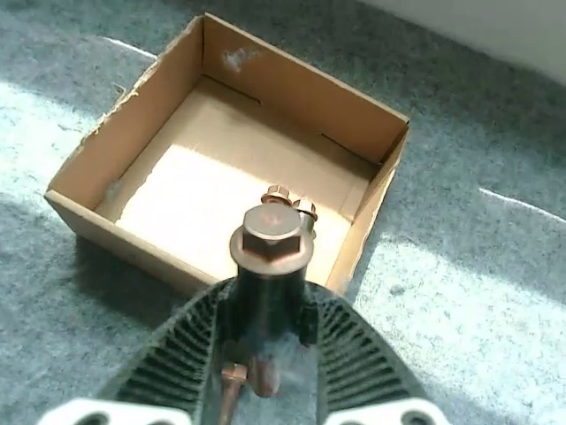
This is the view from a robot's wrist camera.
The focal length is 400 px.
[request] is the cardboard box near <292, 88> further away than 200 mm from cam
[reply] Yes
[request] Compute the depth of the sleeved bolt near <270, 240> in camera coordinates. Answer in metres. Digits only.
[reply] 0.094
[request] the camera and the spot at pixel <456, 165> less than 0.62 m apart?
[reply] Yes
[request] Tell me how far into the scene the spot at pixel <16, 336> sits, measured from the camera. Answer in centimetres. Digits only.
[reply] 21.2
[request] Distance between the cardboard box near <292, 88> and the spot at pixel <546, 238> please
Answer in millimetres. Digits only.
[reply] 225
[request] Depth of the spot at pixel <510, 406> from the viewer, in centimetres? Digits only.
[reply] 24.9
